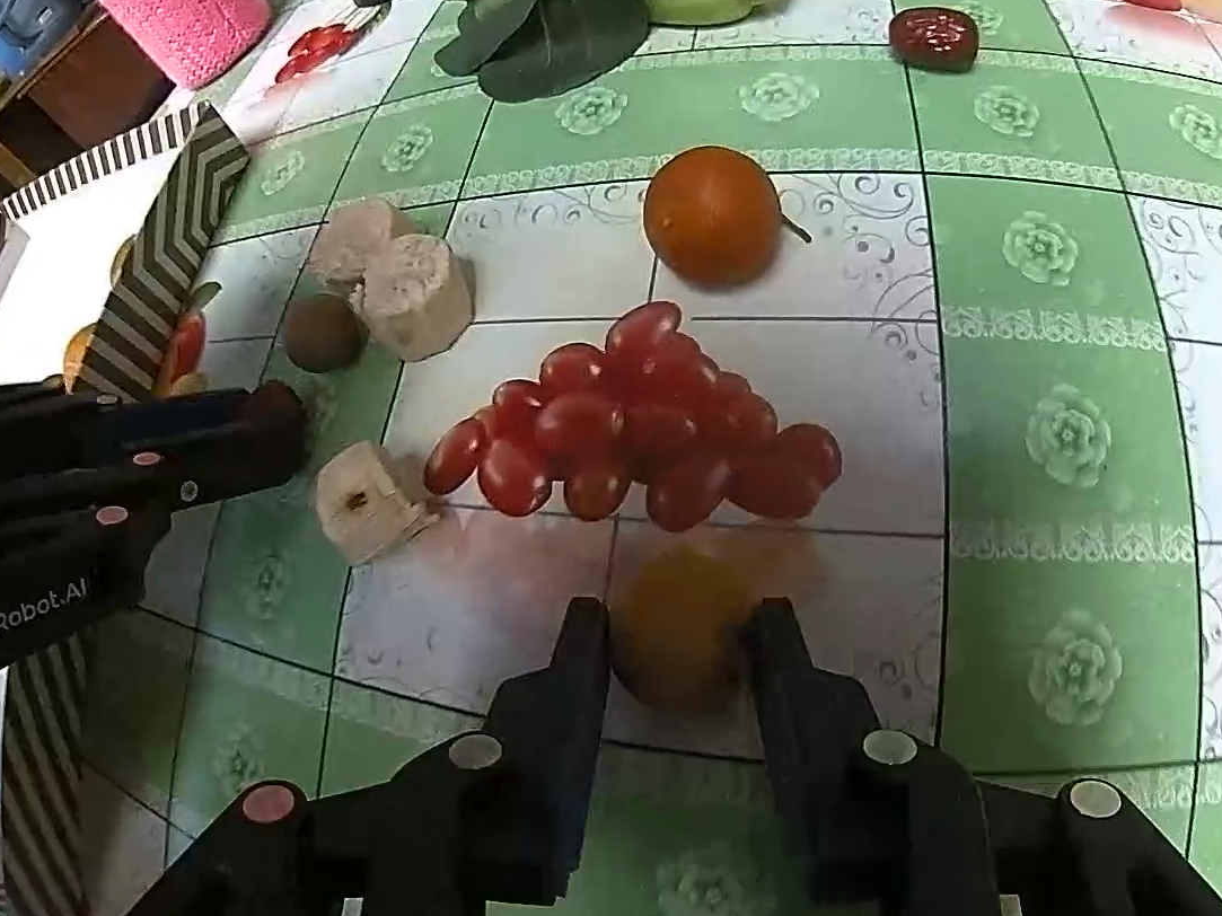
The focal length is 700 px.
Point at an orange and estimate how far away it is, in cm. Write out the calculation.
Location: (710, 205)
Edges: (644, 203), (780, 230)
Apparent size = √((780 - 644)² + (230 - 203)²) = 139 px
Physical size ≈ 3.0 cm
Depth = focal length · physical size / apparent size = 700 · 3.0 / 139 = 15.1 cm
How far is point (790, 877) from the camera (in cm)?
11.1
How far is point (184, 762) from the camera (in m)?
0.14
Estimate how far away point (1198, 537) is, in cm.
11.6
